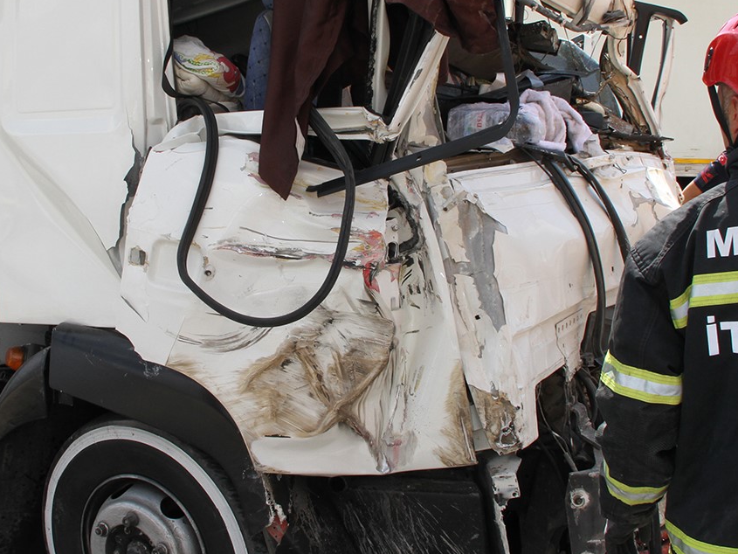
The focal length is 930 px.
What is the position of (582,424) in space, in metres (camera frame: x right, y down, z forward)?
(0.59, 0.41, 2.65)

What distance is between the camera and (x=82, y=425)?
3.03 m

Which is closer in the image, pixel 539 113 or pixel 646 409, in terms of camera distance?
pixel 646 409

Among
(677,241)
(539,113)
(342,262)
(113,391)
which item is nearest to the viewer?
(677,241)

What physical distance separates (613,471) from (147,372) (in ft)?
4.38

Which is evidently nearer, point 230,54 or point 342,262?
point 342,262

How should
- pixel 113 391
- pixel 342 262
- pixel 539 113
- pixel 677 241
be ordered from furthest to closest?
pixel 539 113 > pixel 113 391 > pixel 342 262 > pixel 677 241

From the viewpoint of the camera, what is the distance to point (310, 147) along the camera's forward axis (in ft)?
7.96

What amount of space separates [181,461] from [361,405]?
63 cm

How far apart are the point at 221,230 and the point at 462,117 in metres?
1.13

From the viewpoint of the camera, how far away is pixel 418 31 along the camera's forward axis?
231 centimetres

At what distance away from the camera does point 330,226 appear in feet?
7.47

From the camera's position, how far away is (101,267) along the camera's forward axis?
2724mm

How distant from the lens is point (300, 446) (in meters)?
2.37

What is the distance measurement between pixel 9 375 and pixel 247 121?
1557 mm

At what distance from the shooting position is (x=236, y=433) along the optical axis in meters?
2.47

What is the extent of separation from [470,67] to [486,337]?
1.46 meters

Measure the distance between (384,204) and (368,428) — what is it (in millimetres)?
554

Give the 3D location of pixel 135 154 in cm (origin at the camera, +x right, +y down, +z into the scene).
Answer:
(-66, -35, 259)

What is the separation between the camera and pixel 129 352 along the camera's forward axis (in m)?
2.64

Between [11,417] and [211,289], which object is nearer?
[211,289]

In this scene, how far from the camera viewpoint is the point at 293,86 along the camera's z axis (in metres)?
2.30

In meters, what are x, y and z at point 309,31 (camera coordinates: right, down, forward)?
(-0.15, -0.61, 2.27)
